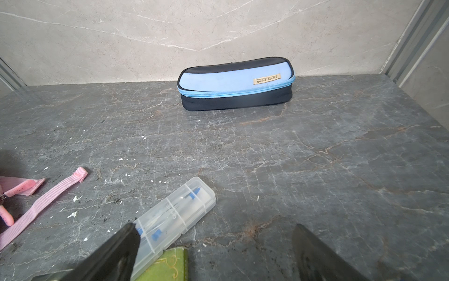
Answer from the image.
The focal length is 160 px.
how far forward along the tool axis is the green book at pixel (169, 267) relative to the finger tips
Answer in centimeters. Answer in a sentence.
To be level with the green book at pixel (169, 267), the gripper must still advance 2.2 cm.
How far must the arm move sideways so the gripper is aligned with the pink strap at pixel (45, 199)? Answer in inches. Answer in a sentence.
The lateral offset of the pink strap at pixel (45, 199) from the gripper fingertips is 9.7 in to the left.
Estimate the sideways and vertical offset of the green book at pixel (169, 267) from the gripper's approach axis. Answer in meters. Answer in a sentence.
To center the green book at pixel (169, 267) on the tool axis, the gripper moves 0.043 m to the left and 0.081 m down.
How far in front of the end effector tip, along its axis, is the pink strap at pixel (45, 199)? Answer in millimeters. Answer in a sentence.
Looking down the gripper's axis, the fingertips are behind the pink strap at pixel (45, 199) by 110 mm.
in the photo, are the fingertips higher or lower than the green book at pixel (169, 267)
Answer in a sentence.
The fingertips are higher in the photo.
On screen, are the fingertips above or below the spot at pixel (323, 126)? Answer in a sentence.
The fingertips appear below the spot at pixel (323, 126) in the camera image.
